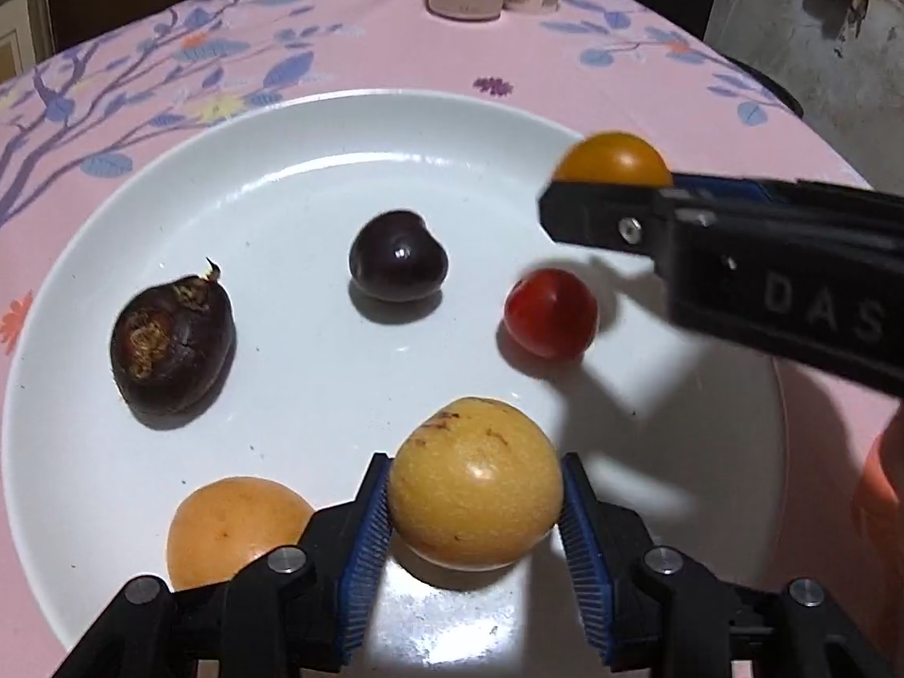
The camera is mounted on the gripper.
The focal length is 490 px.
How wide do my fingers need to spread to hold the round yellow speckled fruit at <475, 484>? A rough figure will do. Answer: Maybe 4 centimetres.
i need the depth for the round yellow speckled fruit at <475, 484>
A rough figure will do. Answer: I'd say 10 centimetres.
